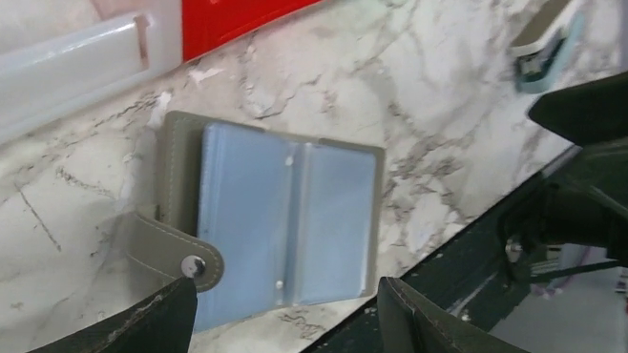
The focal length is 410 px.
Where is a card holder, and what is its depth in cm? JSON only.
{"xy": [281, 224], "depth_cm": 23.3}
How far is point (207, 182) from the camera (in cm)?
18.6
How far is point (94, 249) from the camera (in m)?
0.18
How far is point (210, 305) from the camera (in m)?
0.20
